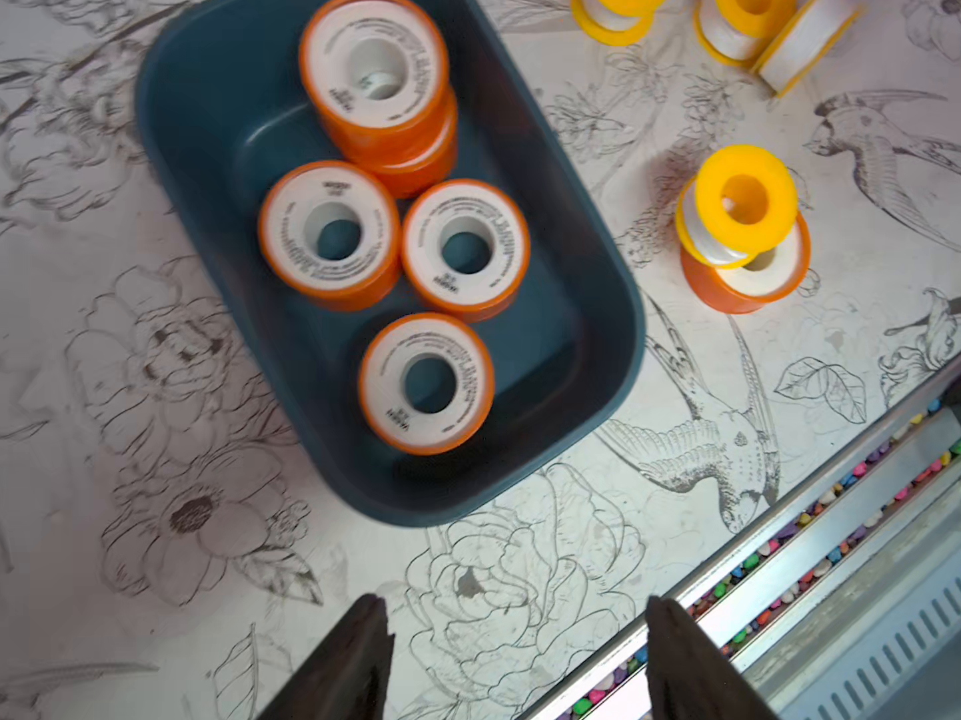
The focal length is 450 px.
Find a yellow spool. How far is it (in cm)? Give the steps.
Pixel: (739, 205)
Opposite edges: (696, 177), (781, 242)
Size in pixels = sqrt((781 - 696)**2 + (242 - 177)**2) = 107 px
Actual size ~ 5.6 cm
Depth = focal length * actual size / size in pixels = 450 * 5.6 / 107 = 23.6 cm
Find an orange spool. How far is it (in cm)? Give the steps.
Pixel: (370, 52)
Opposite edges: (316, 107), (444, 43)
Size in pixels = sqrt((444 - 316)**2 + (107 - 43)**2) = 143 px
Actual size ~ 7.0 cm
Depth = focal length * actual size / size in pixels = 450 * 7.0 / 143 = 22.0 cm
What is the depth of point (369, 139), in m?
0.22
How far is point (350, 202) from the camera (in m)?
0.24
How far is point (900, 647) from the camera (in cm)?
28.1
